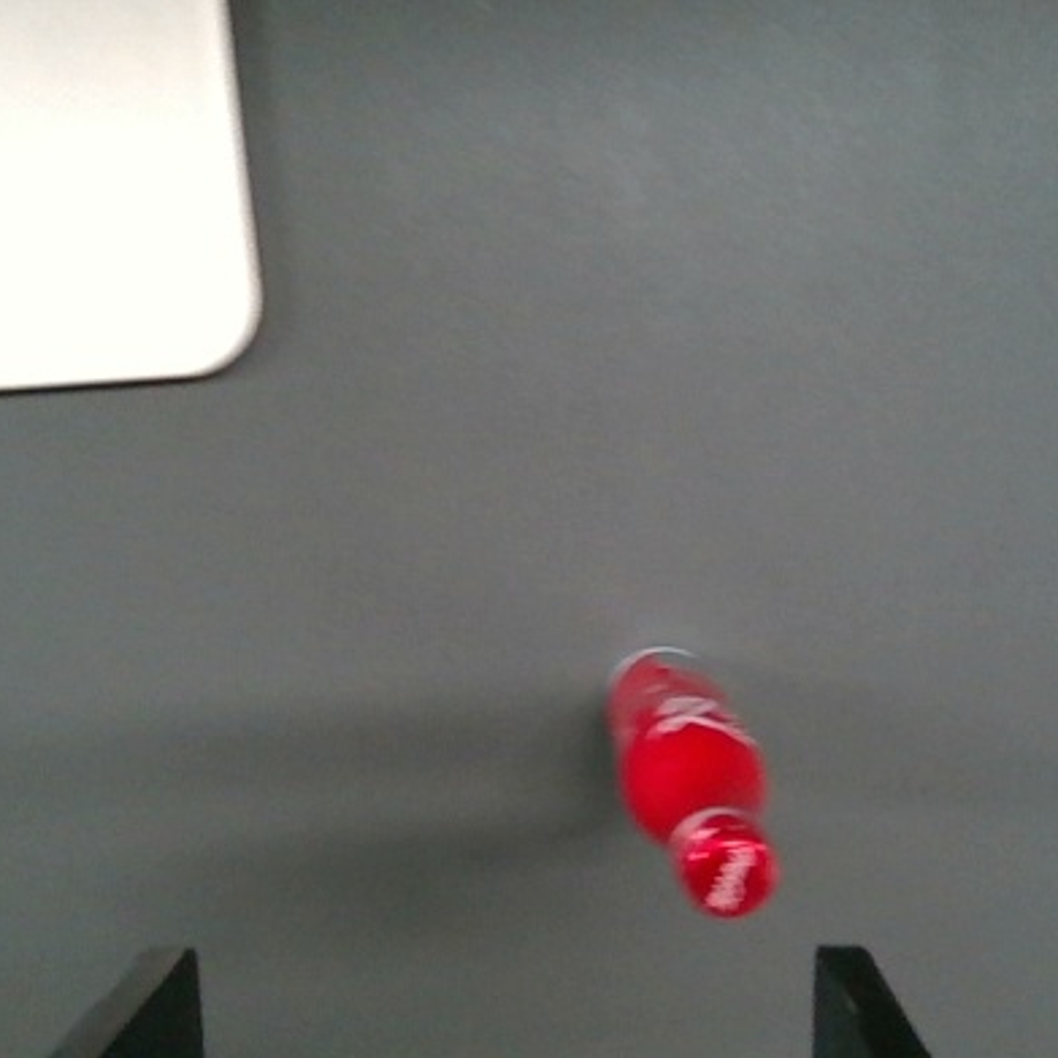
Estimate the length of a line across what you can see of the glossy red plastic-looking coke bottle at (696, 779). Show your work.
Real span: about 4.8 cm
Edge pixels: (637, 818), (753, 743)
Span in pixels = sqrt((753 - 637)^2 + (818 - 743)^2) = 138 px
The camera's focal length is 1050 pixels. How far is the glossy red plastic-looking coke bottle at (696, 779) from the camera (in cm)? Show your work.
Distance from the camera = focal length * real span / span in pixels = 1050 * 4.8 / 138 = 36.5 cm
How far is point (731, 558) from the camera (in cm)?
47.4
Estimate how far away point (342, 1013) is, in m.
0.508
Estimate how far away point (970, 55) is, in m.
0.436
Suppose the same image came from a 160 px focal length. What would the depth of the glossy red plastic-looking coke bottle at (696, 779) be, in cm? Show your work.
Distance from the camera = focal length * real span / span in pixels = 160 * 4.8 / 138 = 5.6 cm
